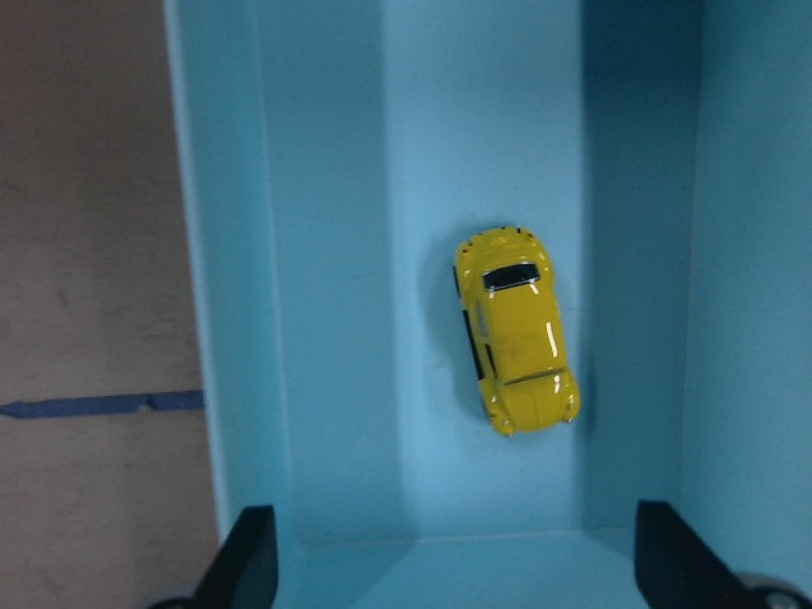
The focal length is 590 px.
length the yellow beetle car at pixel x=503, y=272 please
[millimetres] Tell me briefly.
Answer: In real life, the yellow beetle car at pixel x=503, y=272 is about 100 millimetres long.
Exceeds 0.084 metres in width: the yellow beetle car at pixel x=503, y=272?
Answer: No.
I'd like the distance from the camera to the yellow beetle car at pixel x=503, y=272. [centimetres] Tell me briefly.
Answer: The z-distance from the camera to the yellow beetle car at pixel x=503, y=272 is 27.1 centimetres.
